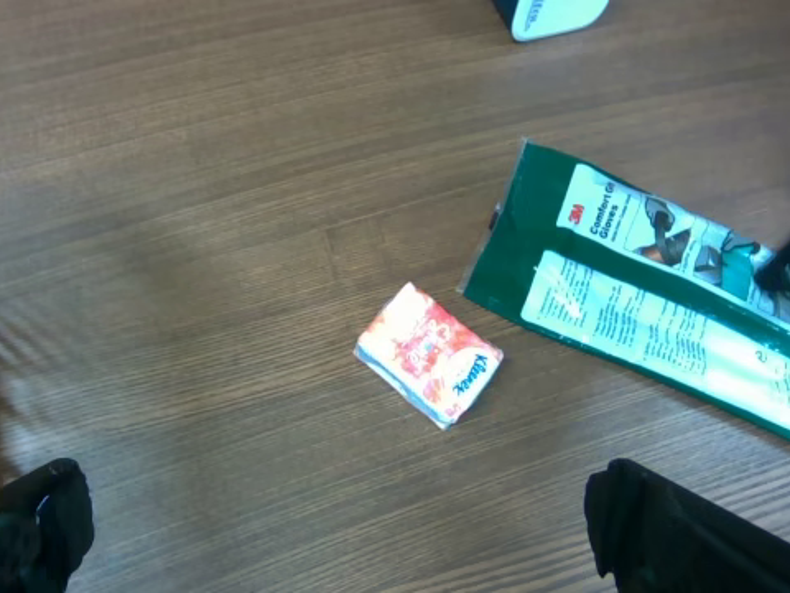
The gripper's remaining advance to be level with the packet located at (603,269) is 262 mm.
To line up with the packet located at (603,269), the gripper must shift right.
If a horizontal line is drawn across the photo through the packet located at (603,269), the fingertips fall below it.
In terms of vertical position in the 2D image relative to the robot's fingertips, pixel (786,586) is further down.
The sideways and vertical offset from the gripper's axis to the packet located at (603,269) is 173 mm to the right and 69 mm down.
